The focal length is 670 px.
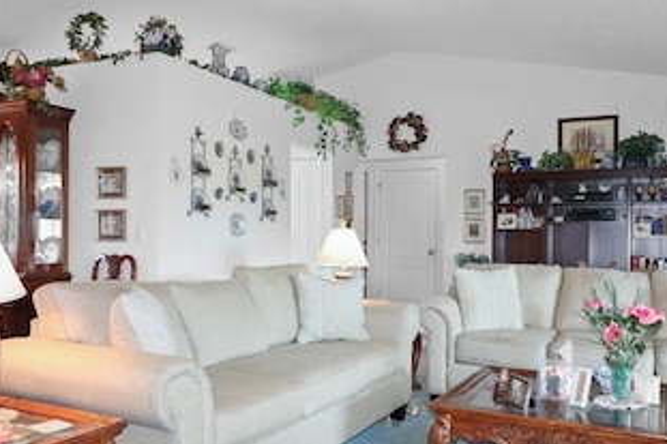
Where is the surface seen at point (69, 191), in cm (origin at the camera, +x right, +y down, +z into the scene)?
(-198, -22, 507)

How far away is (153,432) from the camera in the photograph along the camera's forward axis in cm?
226

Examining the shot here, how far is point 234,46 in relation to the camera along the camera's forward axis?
6.23 metres

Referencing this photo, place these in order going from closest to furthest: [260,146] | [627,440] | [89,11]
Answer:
[627,440], [89,11], [260,146]

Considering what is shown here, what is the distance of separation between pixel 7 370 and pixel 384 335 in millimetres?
2129

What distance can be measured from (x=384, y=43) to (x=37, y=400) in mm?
5243

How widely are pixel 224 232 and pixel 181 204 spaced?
25.3 inches

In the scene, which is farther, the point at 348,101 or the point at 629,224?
the point at 348,101

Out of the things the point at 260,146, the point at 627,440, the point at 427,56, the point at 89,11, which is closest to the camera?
the point at 627,440

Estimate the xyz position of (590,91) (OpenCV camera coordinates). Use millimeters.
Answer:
(2616, -1325, 6787)

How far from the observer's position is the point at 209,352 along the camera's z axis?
3159 millimetres

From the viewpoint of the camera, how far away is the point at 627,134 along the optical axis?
6.66 meters

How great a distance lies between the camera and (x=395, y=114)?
756 centimetres

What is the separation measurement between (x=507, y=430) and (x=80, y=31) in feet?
13.1

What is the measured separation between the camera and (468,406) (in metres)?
2.86

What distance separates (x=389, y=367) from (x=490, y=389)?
68 cm

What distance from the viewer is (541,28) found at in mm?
5458

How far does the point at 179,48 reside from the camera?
4971 millimetres

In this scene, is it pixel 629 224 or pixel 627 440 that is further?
pixel 629 224

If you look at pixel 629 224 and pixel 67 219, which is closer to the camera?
pixel 67 219

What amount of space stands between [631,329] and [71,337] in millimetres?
2376

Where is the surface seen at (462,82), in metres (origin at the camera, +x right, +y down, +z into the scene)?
(1.41, -1.51, 7.29)

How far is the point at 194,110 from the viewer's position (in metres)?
5.11
